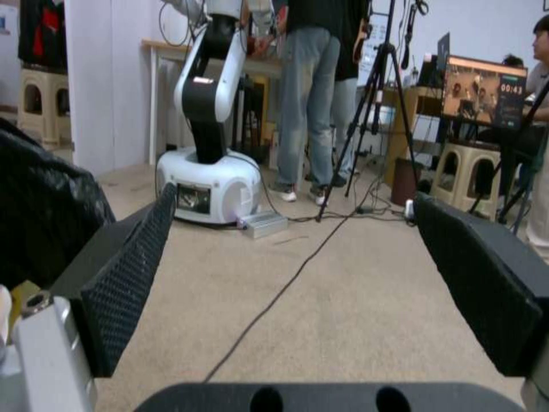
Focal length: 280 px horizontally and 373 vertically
Depth of the point at (223, 225) from the viewer (centimetres)? A rough figure will do. Spell it out.
One hundred thirty-five centimetres

Depth estimate for the point at (286, 249), please. Give it in centimetres. A rough figure will do. Spell it out.
One hundred twenty-three centimetres

Can you see a monitor?
Yes

